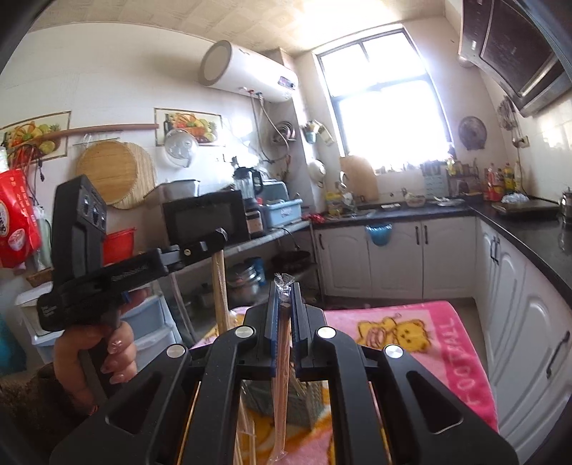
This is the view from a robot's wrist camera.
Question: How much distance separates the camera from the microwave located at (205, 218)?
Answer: 96.0cm.

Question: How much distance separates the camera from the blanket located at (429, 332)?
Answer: 44.7cm.

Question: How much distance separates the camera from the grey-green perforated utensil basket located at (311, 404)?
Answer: 27.8cm.

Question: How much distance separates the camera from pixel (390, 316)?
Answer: 58.9cm.

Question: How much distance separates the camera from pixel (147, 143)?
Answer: 108.7cm.

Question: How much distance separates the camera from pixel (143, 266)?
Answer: 12.4cm.

